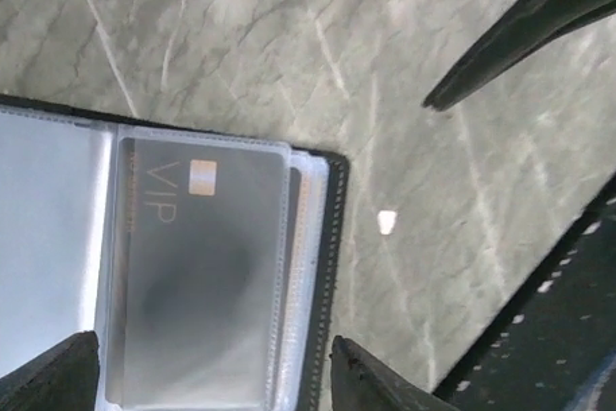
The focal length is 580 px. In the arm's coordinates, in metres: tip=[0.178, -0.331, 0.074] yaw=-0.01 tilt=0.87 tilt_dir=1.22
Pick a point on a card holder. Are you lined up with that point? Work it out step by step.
Card holder: pixel (50, 221)
Where the gripper would land, going straight down: (171, 322)
Gap right in the picture ~ -0.036 m
Gap up in the picture ~ 0.033 m
Picture right, in the arm's axes = (cos(yaw), sin(yaw)) = (cos(-0.01), sin(-0.01)) = (1.000, -0.010)
Picture up, in the arm's axes = (-sin(yaw), cos(yaw)) = (0.010, 1.000)
Move = gap right * picture right + gap up * picture up = -0.036 * (1.000, -0.010) + 0.033 * (0.010, 1.000) = (-0.036, 0.033) m
New position = tip + move = (0.178, -0.331) + (-0.036, 0.033) = (0.142, -0.298) m
Distance to move = sqrt((-0.036)**2 + 0.033**2) = 0.049 m
Lined up (within 0.02 m)? 0.049 >= 0.02, so no
